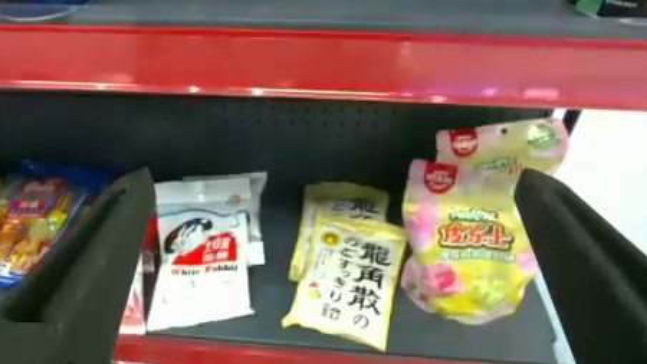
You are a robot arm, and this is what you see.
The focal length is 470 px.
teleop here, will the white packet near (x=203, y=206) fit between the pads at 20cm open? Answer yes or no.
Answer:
Yes
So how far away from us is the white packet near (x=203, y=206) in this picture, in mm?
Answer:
About 691mm
